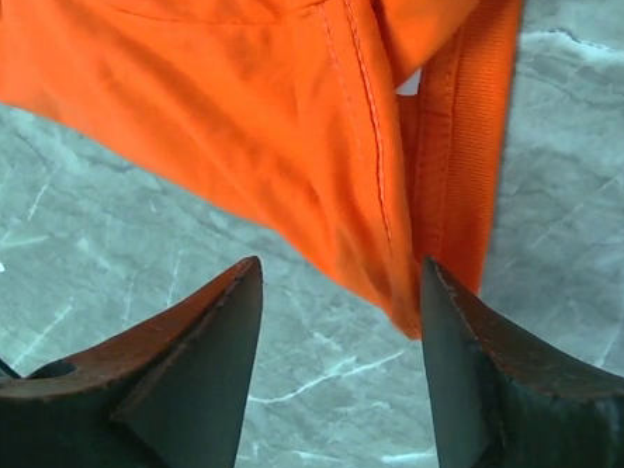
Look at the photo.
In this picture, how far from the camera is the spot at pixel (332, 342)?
Around 23.1 centimetres.
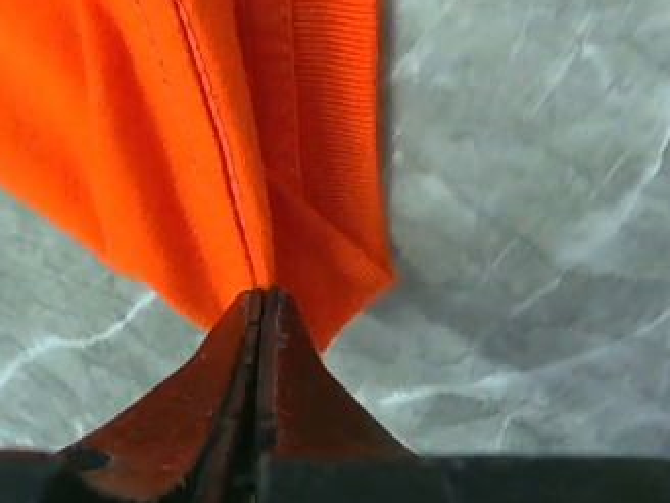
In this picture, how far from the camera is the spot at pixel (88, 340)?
Around 21.1 centimetres.
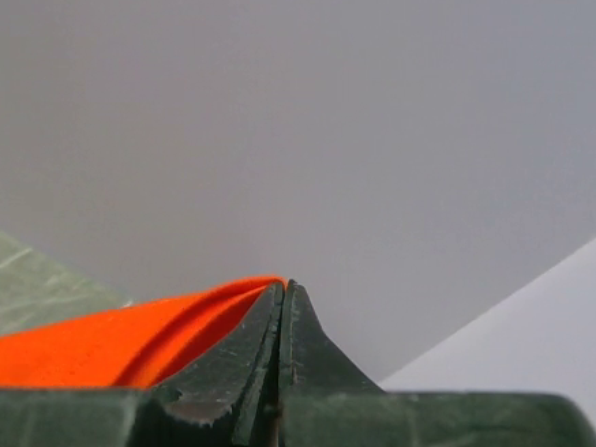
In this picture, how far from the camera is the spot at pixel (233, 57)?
Around 51.0 centimetres.
